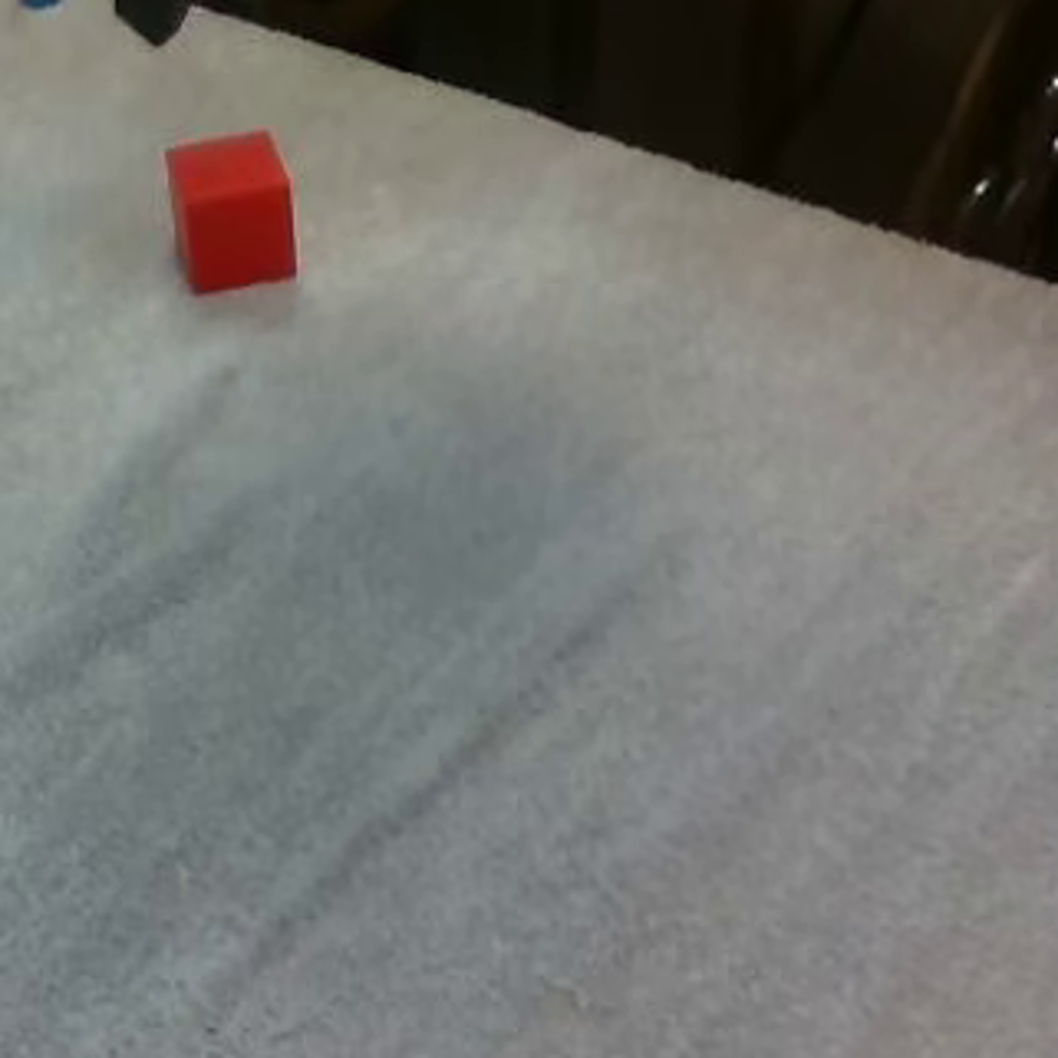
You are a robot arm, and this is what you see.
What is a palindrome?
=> A palindrome is a word or phrase that reads the same forwards and backwards, such as "level".
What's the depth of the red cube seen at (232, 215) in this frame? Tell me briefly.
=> 63.7 cm or so.
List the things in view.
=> red cube, pale fuzzy surface, dark pointed object, bit of something blue
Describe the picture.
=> A small red cube sits on a pale, fuzzy, slightly creased surface with a dark background beyond its edge.
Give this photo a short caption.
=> Red cube on a pale fuzzy surface
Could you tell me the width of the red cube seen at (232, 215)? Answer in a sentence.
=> It's about 3.7 cm across.
